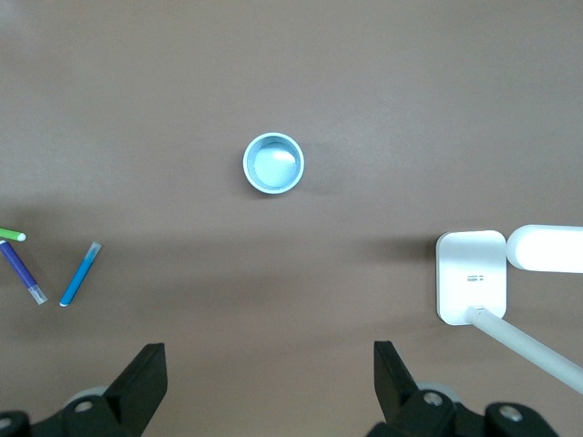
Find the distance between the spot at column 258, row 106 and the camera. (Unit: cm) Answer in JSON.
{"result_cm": 61.2}
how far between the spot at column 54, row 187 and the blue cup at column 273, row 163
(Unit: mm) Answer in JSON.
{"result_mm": 399}
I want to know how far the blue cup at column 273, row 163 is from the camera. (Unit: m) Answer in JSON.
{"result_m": 0.609}
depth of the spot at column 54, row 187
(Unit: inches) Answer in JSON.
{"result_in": 24.8}
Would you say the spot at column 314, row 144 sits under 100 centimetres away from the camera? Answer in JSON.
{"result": true}
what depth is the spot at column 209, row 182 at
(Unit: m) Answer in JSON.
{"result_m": 0.626}
